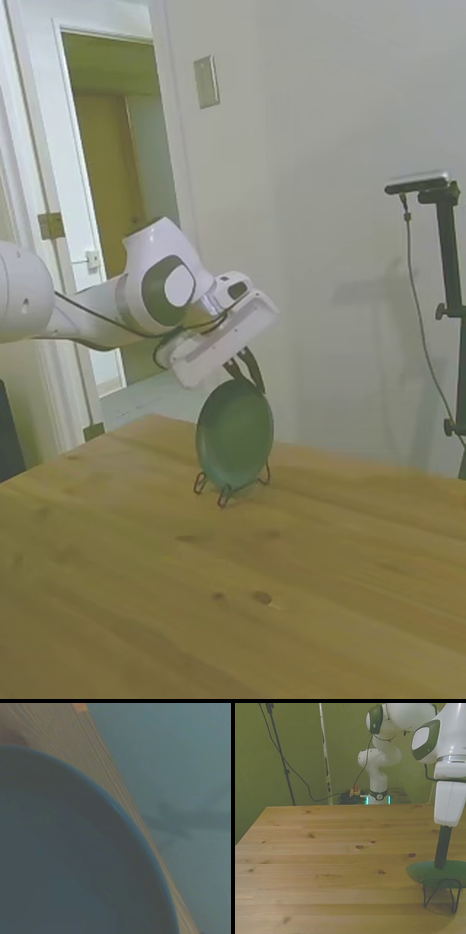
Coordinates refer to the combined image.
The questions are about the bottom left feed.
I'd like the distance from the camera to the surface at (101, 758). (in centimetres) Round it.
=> 35
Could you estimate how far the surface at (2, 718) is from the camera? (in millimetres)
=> 295
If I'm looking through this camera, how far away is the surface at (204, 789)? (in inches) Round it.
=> 25
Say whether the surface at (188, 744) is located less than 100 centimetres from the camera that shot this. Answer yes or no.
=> yes
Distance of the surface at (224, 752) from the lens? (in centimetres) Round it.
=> 55
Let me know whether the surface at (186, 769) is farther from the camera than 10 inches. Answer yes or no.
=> yes
